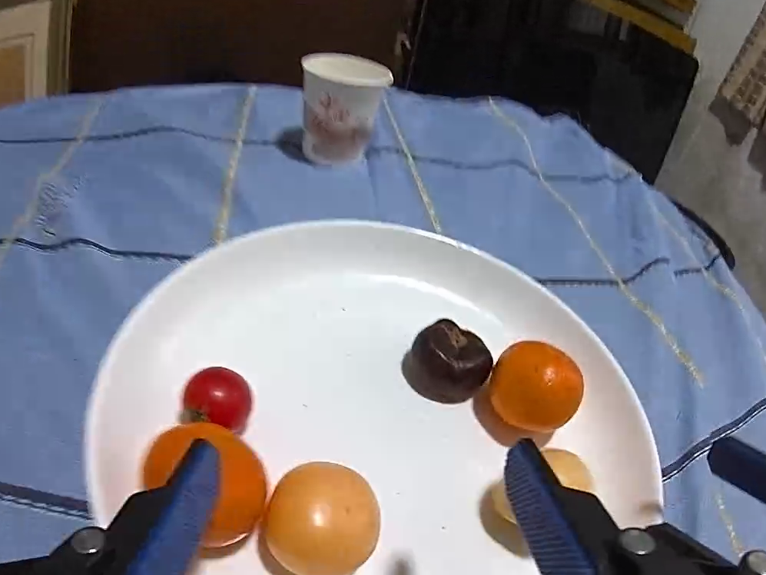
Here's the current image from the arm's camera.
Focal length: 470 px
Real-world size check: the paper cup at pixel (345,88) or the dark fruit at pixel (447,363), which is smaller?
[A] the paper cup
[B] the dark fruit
[B]
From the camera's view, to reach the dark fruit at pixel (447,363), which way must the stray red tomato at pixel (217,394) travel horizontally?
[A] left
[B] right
[B]
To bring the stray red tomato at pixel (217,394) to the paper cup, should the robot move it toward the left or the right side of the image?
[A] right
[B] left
[A]
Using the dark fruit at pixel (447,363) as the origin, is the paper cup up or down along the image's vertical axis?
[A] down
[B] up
[B]
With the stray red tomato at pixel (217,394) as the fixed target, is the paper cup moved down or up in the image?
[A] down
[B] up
[A]
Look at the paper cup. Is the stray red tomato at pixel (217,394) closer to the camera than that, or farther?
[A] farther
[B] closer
[B]
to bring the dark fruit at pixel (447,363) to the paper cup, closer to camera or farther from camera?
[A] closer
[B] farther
[B]
